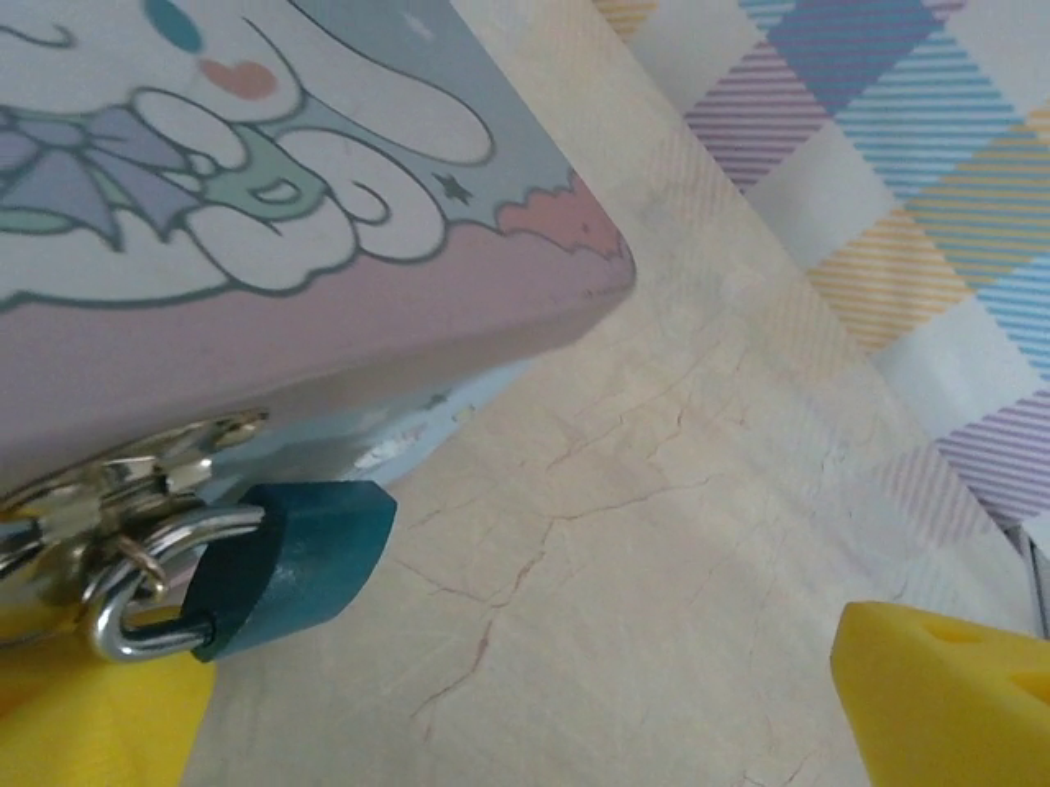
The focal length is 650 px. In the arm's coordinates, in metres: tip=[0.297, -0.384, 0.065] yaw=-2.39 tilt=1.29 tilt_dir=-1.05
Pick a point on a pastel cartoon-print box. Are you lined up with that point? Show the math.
Pastel cartoon-print box: pixel (312, 197)
Going straight down, the gripper lands at: (366, 718)
Offset right in the image ≈ -0.051 m
Offset up in the image ≈ 0.029 m
Image right, in the arm's axes = (cos(yaw), sin(yaw)) = (cos(-2.39), sin(-2.39)) = (-0.731, -0.683)
Image up, in the arm's axes = (-sin(yaw), cos(yaw)) = (0.683, -0.731)
Move = offset right · image right + offset up · image up = -0.051 · (-0.731, -0.683) + 0.029 · (0.683, -0.731) = (0.057, 0.014) m
Goal = tip + move = (0.297, -0.384) + (0.057, 0.014) = (0.354, -0.370) m
Length of the move = √(0.057² + 0.014²) = 0.059 m
Lined up (within 0.02 m)? 0.059 ≥ 0.02, so no
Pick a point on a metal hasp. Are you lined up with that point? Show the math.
Metal hasp: pixel (151, 473)
Going straight down, the gripper lands at: (366, 718)
Offset right in the image ≈ -0.053 m
Offset up in the image ≈ -0.001 m
Image right, in the arm's axes = (cos(yaw), sin(yaw)) = (cos(-2.39), sin(-2.39)) = (-0.731, -0.683)
Image up, in the arm's axes = (-sin(yaw), cos(yaw)) = (0.683, -0.731)
Move = offset right · image right + offset up · image up = -0.053 · (-0.731, -0.683) + (-0.001) · (0.683, -0.731) = (0.038, 0.037) m
Goal = tip + move = (0.297, -0.384) + (0.038, 0.037) = (0.335, -0.347) m
Length of the move = √(0.038² + 0.037²) = 0.053 m
Lined up (within 0.02 m)? 0.053 ≥ 0.02, so no
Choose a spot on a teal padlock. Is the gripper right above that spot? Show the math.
Teal padlock: pixel (296, 548)
Going straight down, the gripper lands at: (366, 718)
Offset right in the image ≈ -0.034 m
Offset up in the image ≈ 0.005 m
Image right, in the arm's axes = (cos(yaw), sin(yaw)) = (cos(-2.39), sin(-2.39)) = (-0.731, -0.683)
Image up, in the arm's axes = (-sin(yaw), cos(yaw)) = (0.683, -0.731)
Move = offset right · image right + offset up · image up = -0.034 · (-0.731, -0.683) + 0.005 · (0.683, -0.731) = (0.028, 0.020) m
Goal = tip + move = (0.297, -0.384) + (0.028, 0.020) = (0.325, -0.364) m
Length of the move = √(0.028² + 0.020²) = 0.034 m
Lined up (within 0.02 m)? 0.034 ≥ 0.02, so no
